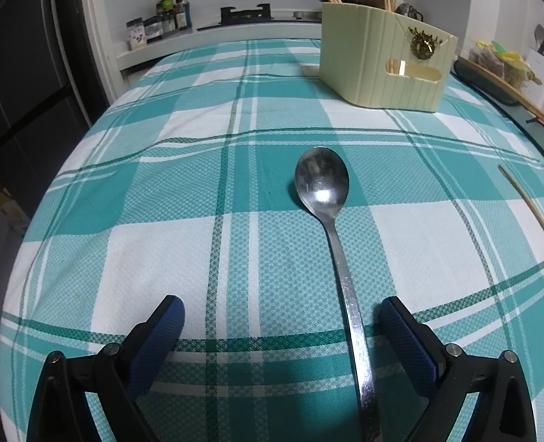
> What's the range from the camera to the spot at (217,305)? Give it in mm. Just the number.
111
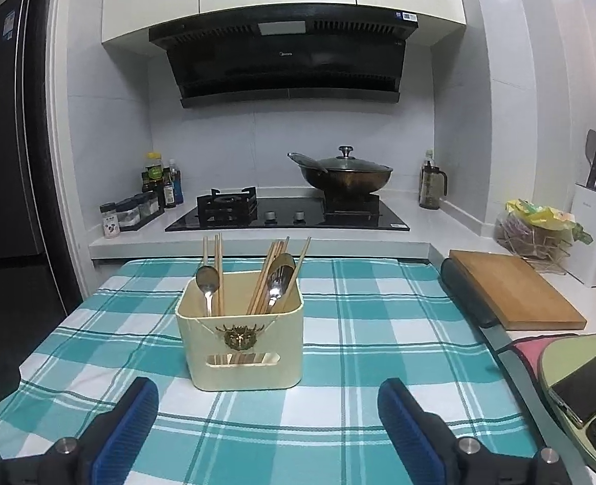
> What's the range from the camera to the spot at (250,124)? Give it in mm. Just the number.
1297
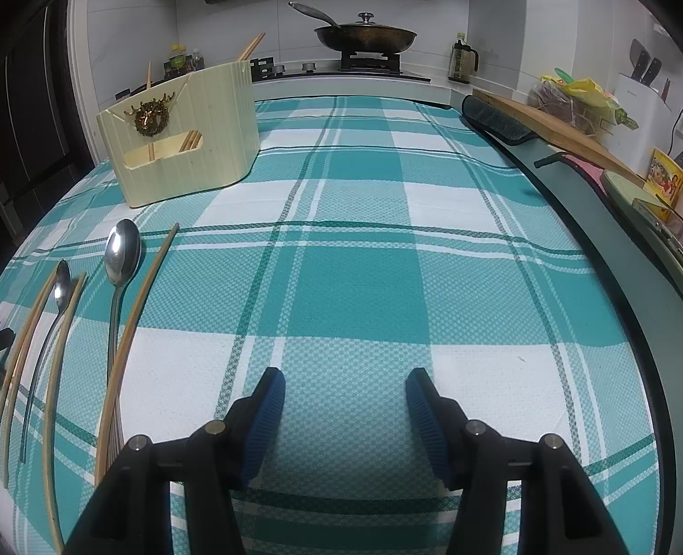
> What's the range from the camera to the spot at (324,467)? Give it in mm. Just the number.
93
